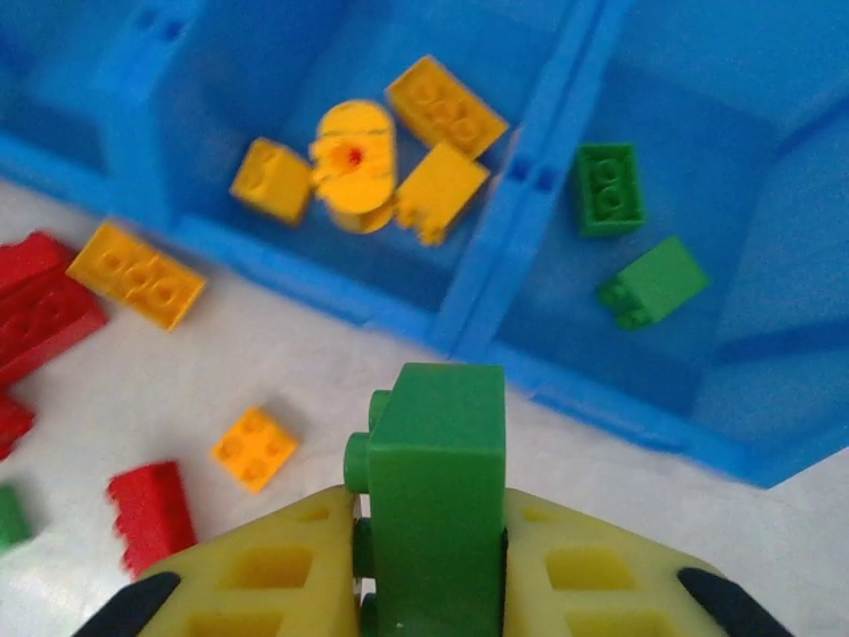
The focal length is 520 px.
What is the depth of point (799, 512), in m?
0.283
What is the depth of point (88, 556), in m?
0.262
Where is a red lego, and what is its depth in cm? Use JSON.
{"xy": [154, 520], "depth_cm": 23.8}
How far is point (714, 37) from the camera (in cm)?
28.5
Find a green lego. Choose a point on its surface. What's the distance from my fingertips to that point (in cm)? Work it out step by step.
Where the fingertips would meet: pixel (426, 516), depth ≈ 9.3 cm
Green lego: pixel (665, 278), depth ≈ 26.6 cm
Forward = object depth - fingertip depth = 26.6 - 9.3 = 17.3 cm
Right of the fingertips ≈ 12.5 cm
Down from the fingertips ≈ -5.7 cm
Total distance = √(forward² + right² + down²) = √(17.3² + 12.5² + (-5.7)²) = 22.1 cm
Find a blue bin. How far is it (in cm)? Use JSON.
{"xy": [726, 92], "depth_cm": 31.5}
